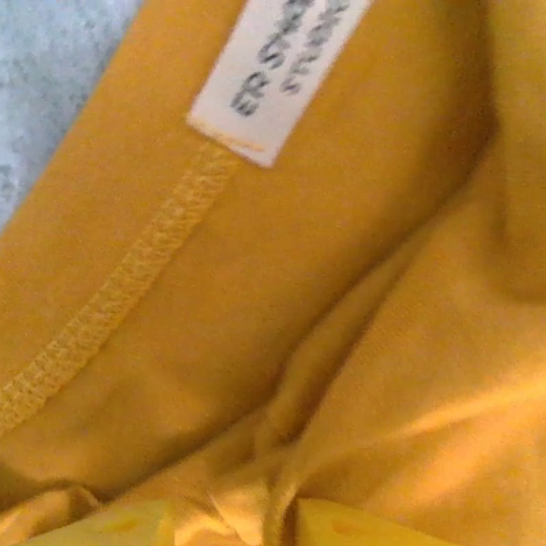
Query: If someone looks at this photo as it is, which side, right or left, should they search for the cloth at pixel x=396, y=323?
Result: Right
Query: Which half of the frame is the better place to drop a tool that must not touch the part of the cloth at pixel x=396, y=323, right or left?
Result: Left
